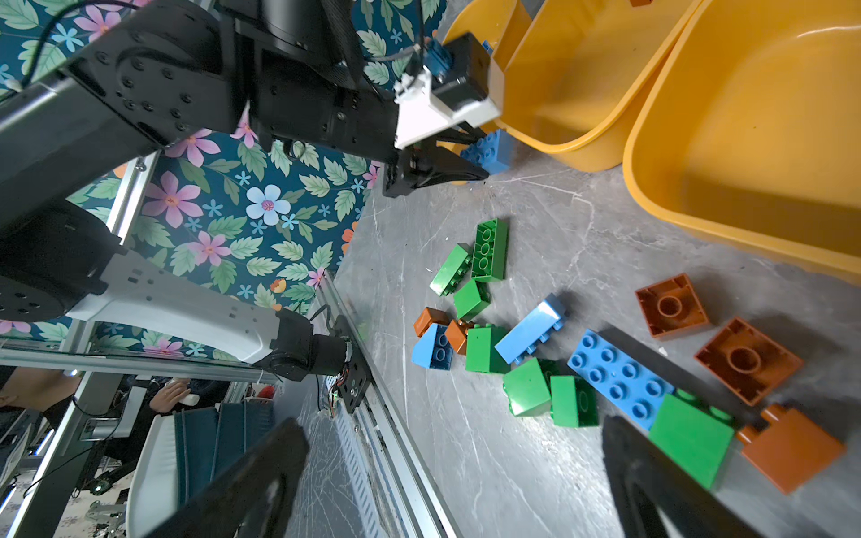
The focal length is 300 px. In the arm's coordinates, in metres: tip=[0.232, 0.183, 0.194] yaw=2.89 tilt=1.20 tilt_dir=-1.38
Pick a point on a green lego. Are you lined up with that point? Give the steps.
Green lego: at (692, 432)
Spot straight below the gripper: (646, 439)
Offset right in the image ≈ 0.034 m
Offset up in the image ≈ 0.001 m
Image right, in the arm's axes = (cos(yaw), sin(yaw)) = (cos(2.89), sin(2.89)) = (-0.969, 0.249)
Image up, in the arm's axes = (-sin(yaw), cos(yaw)) = (-0.249, -0.969)
Move = offset right * image right + offset up * image up = 0.034 * (-0.969, 0.249) + 0.001 * (-0.249, -0.969) = (-0.033, 0.007) m
New position = tip + move = (0.232, 0.183) + (-0.033, 0.007) = (0.199, 0.190) m
Distance to move = sqrt((-0.033)^2 + 0.007^2) = 0.034 m
Lined up (within 0.02 m)? 0.034 >= 0.02, so no
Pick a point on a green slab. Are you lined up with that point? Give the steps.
Green slab: at (450, 275)
Spot straight below the gripper: (646, 439)
Offset right in the image ≈ -0.159 m
Offset up in the image ≈ 0.168 m
Image right, in the arm's axes = (cos(yaw), sin(yaw)) = (cos(2.89), sin(2.89)) = (-0.969, 0.249)
Image up, in the arm's axes = (-sin(yaw), cos(yaw)) = (-0.249, -0.969)
Move = offset right * image right + offset up * image up = -0.159 * (-0.969, 0.249) + 0.168 * (-0.249, -0.969) = (0.112, -0.202) m
New position = tip + move = (0.232, 0.183) + (0.112, -0.202) = (0.344, -0.019) m
Distance to move = sqrt(0.112^2 + (-0.202)^2) = 0.231 m
Lined up (within 0.02 m)? 0.231 >= 0.02, so no
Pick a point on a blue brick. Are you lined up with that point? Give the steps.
Blue brick: at (620, 378)
Spot straight below the gripper: (646, 439)
Offset right in the image ≈ 0.001 m
Offset up in the image ≈ 0.034 m
Image right, in the arm's axes = (cos(yaw), sin(yaw)) = (cos(2.89), sin(2.89)) = (-0.969, 0.249)
Image up, in the arm's axes = (-sin(yaw), cos(yaw)) = (-0.249, -0.969)
Move = offset right * image right + offset up * image up = 0.001 * (-0.969, 0.249) + 0.034 * (-0.249, -0.969) = (-0.009, -0.033) m
New position = tip + move = (0.232, 0.183) + (-0.009, -0.033) = (0.223, 0.150) m
Distance to move = sqrt((-0.009)^2 + (-0.033)^2) = 0.034 m
Lined up (within 0.02 m)? 0.034 >= 0.02, so no
